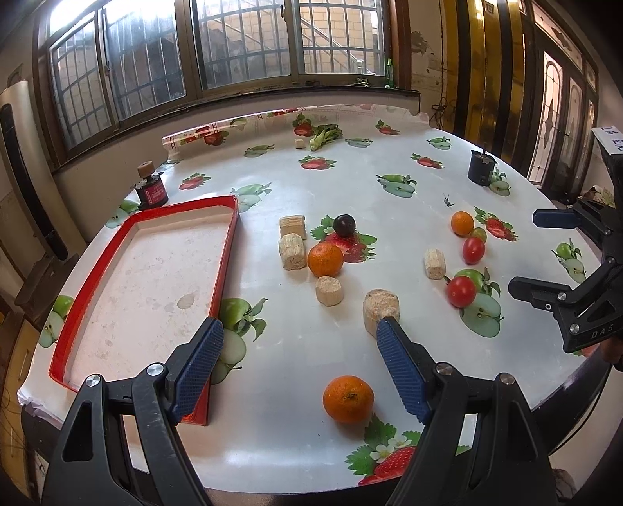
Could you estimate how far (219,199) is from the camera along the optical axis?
33.2cm

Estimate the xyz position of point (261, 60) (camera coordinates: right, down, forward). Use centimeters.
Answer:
(-29.7, -122.4, 114.6)

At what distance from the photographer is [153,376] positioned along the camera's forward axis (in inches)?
2.40

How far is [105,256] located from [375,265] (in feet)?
1.20

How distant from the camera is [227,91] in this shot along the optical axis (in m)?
1.17

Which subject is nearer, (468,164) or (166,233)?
(166,233)

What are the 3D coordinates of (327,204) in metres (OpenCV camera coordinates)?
(0.024, -0.071, 0.353)

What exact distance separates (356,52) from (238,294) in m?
1.70

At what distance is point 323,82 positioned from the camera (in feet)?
3.91

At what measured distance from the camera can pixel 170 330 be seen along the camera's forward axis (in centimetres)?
19.9

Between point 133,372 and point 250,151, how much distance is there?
1.860ft

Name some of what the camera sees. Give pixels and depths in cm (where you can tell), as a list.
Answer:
- black cup (481,166): 38.6 cm
- red tray (224,273)
- ink bottle (151,187): 36.5 cm
- dark plum (344,225): 28.5 cm
- mandarin (348,398): 13.3 cm

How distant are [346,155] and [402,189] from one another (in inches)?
7.03

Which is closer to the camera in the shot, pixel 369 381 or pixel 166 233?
pixel 369 381

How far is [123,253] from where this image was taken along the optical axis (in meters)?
0.29

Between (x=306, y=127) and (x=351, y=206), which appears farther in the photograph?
(x=306, y=127)

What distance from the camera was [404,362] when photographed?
8.3 cm

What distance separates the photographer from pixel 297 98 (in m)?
1.18
